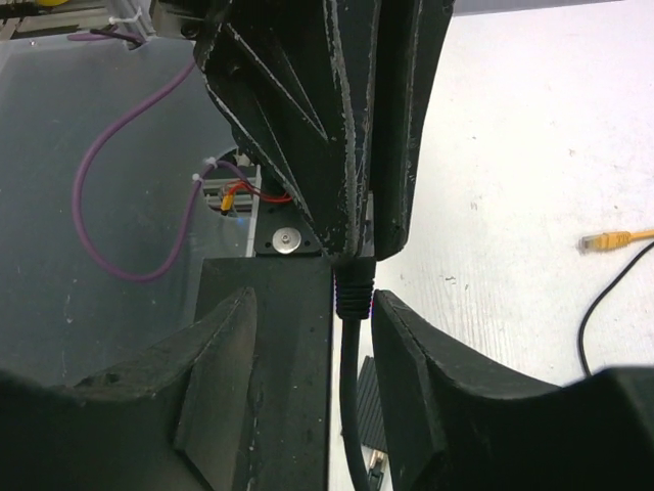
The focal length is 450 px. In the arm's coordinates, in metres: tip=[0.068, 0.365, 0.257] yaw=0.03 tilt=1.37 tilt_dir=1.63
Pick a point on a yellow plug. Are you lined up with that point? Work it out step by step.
Yellow plug: at (607, 241)
Going straight down, the gripper lands at: (363, 409)
Error right in the picture: about 0.226 m
Error up in the picture: about 0.135 m
Picture right, in the arm's axes = (cos(yaw), sin(yaw)) = (cos(0.03), sin(0.03)) = (1.000, 0.030)
Picture up, in the arm's axes = (-sin(yaw), cos(yaw)) = (-0.030, 1.000)
Move = error right * picture right + error up * picture up = 0.226 * (1.000, 0.030) + 0.135 * (-0.030, 1.000) = (0.222, 0.142) m
New position = tip + move = (0.068, 0.365) + (0.222, 0.142) = (0.290, 0.507) m
Distance to move = sqrt(0.222^2 + 0.142^2) = 0.264 m
Lined up (within 0.02 m)? 0.264 >= 0.02, so no
